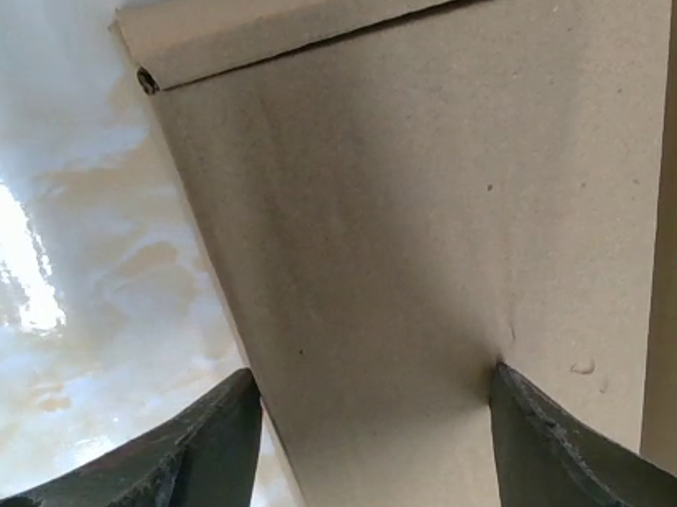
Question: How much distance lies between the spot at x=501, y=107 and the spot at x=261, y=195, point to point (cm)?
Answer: ~4.6 centimeters.

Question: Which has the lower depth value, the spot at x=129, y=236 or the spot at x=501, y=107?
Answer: The spot at x=501, y=107.

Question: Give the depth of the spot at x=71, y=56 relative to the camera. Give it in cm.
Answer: ~13.4 centimeters.

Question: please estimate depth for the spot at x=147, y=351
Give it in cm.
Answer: ~16.7 centimeters.

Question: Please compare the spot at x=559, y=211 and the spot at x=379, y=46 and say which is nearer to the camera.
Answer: The spot at x=379, y=46.

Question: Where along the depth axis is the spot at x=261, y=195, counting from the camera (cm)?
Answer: ~10.8 centimeters.

